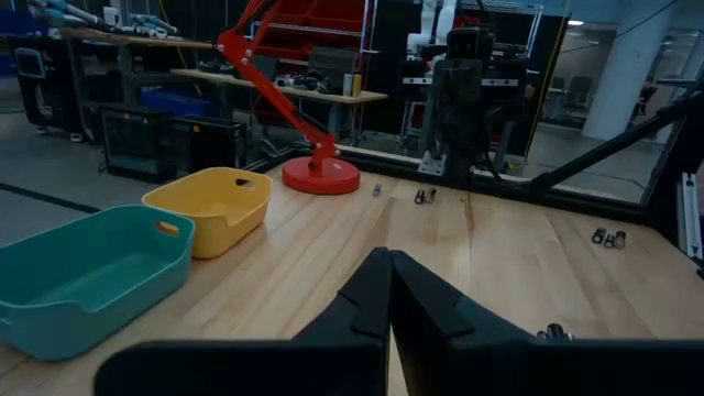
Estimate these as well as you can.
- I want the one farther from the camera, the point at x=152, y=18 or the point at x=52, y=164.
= point at x=152, y=18
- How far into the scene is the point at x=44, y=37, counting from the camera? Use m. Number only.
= 3.02
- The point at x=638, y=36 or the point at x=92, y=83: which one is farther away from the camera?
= point at x=638, y=36
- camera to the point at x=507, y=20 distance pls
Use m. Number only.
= 3.43
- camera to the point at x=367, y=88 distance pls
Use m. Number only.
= 3.49
